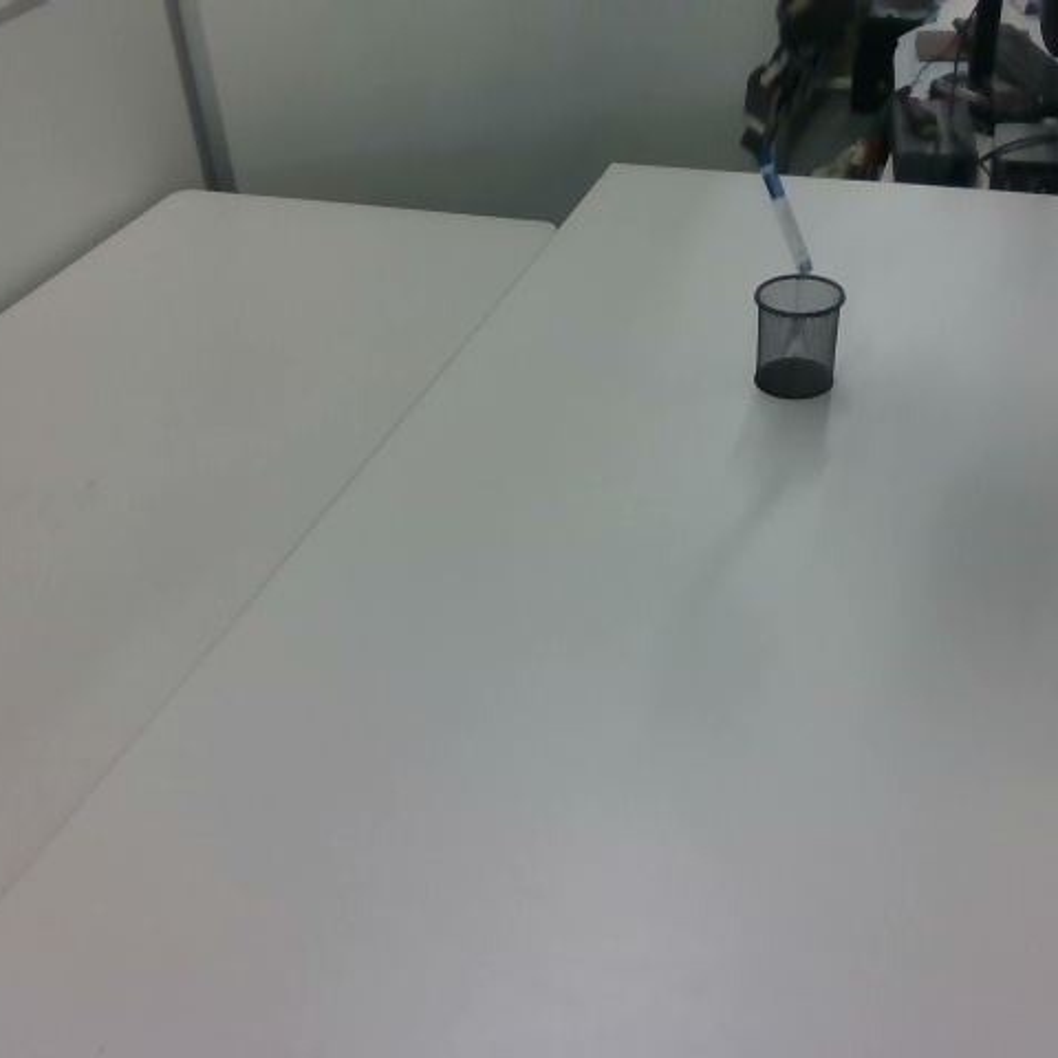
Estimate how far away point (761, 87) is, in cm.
118.5
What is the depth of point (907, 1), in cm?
99.8
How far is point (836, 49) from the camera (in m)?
1.17
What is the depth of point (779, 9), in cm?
117.8
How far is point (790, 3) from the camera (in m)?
1.16
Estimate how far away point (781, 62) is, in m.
1.19
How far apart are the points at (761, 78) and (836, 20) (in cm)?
7.7
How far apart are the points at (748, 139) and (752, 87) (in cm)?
8.3
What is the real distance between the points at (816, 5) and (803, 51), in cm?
4.5
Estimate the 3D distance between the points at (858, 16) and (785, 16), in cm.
6.2
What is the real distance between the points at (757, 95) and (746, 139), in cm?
6.9
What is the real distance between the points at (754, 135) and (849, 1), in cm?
15.1
